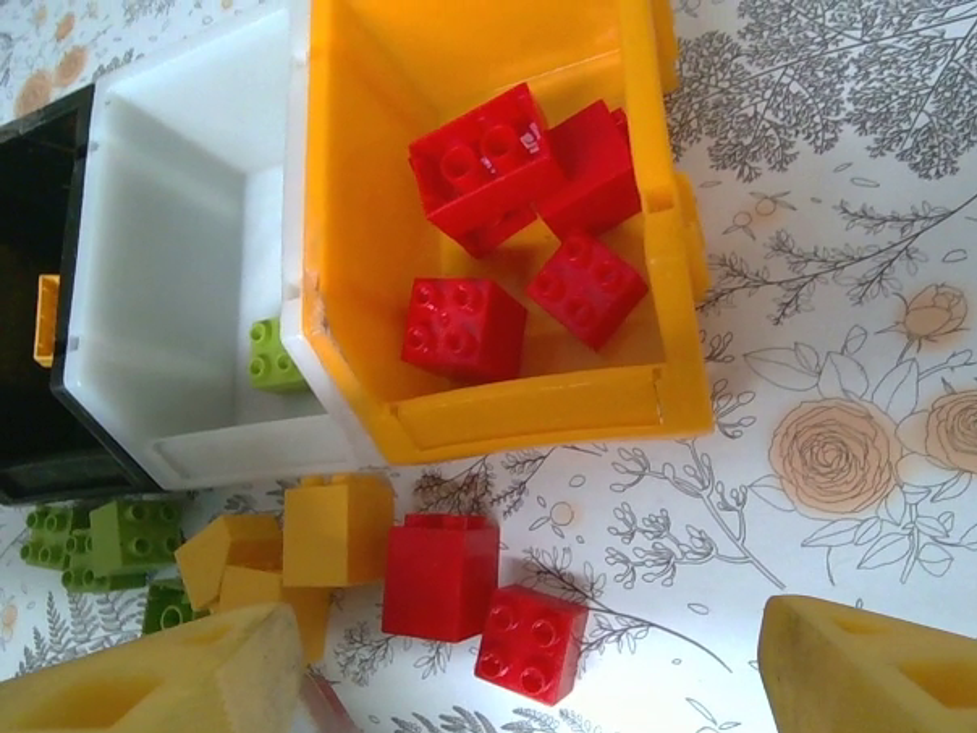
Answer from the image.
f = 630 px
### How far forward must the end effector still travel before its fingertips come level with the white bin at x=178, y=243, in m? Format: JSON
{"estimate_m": 0.229}

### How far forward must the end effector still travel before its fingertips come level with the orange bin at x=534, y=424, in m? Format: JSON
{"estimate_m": 0.119}

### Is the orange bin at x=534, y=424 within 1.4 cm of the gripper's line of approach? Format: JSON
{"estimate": false}

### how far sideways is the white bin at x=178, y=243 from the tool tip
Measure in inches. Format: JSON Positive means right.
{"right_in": -6.4}

